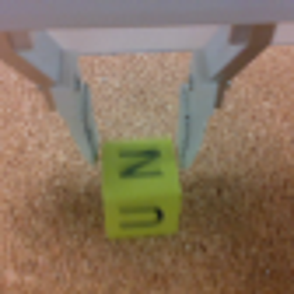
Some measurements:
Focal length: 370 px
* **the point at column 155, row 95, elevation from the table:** 0 millimetres
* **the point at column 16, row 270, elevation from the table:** 0 millimetres
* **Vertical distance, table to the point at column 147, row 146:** 40 millimetres
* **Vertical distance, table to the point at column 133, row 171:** 39 millimetres
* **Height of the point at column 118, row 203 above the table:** 34 millimetres
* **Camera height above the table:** 164 millimetres
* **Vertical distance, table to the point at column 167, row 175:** 38 millimetres
